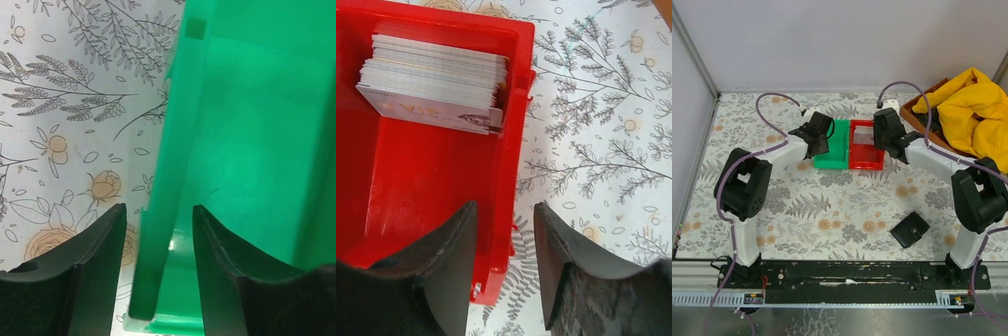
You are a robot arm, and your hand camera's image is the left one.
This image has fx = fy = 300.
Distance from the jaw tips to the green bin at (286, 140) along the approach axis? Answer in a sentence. In the pointing direction, the distance still to close between the jaws and the green bin at (286, 140) is 0.052 meters.
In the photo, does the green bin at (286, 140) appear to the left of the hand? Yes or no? no
